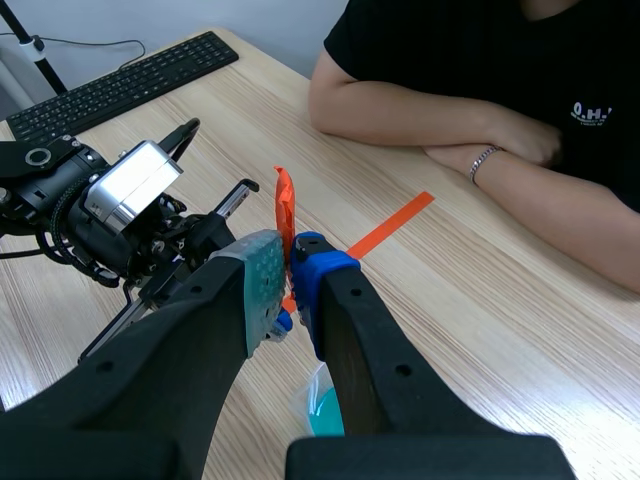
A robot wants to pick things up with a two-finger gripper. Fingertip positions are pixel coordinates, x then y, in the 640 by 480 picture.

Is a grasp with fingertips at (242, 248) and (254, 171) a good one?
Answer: No

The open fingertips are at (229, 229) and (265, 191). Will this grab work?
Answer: No

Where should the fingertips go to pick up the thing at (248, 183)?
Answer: [[230, 205], [267, 209]]

